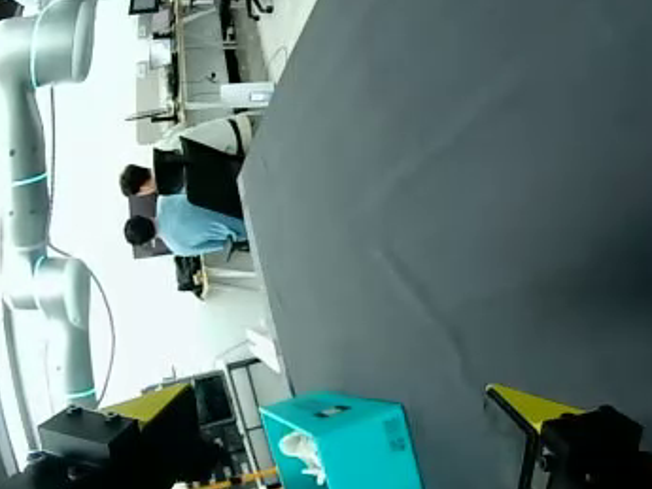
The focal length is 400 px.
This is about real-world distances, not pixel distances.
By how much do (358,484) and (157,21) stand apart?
15.014ft

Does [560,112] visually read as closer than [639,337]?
No

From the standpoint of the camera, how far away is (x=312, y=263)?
30.45 inches

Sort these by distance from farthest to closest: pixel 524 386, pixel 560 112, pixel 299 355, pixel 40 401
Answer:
pixel 40 401 > pixel 299 355 > pixel 524 386 > pixel 560 112

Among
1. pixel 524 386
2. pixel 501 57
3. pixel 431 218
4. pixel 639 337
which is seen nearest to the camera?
pixel 639 337

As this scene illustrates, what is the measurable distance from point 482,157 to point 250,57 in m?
3.923

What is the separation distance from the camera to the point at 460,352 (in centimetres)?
41.6

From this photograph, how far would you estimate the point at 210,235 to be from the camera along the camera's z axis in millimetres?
2296

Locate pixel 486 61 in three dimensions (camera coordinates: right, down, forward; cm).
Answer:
(14.7, -17.0, 32.0)

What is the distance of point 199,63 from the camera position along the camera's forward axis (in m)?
3.556

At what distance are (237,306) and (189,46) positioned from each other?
2655 millimetres

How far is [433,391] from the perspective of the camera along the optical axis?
46.6cm

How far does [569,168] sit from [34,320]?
3606 millimetres

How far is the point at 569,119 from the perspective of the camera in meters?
0.256

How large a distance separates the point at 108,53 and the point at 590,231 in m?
4.554

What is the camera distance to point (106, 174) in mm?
3176

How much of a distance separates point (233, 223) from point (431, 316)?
1970mm

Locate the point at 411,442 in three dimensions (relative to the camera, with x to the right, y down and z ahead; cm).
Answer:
(12.3, 29.2, 52.7)

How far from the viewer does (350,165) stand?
0.579 metres

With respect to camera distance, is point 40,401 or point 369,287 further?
point 40,401

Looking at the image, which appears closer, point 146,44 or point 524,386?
point 524,386

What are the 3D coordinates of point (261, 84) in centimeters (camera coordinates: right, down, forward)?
(-56.1, -138.1, 322.3)

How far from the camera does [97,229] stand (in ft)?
9.943
